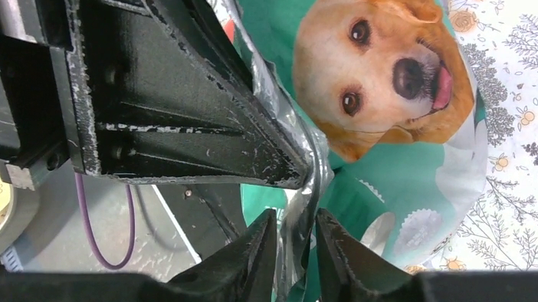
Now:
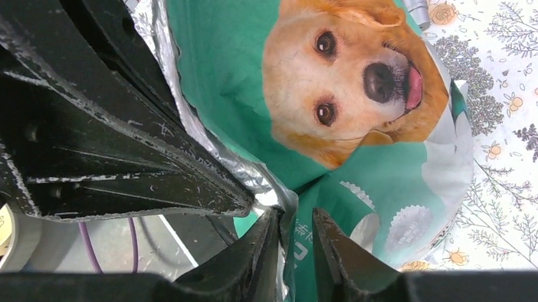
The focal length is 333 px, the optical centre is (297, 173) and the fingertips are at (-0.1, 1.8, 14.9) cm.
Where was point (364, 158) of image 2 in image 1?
[381, 155]
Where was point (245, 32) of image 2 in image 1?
[282, 10]
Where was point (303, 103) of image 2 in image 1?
[330, 90]
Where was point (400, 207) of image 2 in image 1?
[412, 209]
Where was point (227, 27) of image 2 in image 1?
[265, 2]
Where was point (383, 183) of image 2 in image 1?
[395, 184]
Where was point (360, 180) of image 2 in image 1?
[373, 179]
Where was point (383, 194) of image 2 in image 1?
[395, 195]
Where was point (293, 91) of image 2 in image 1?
[321, 76]
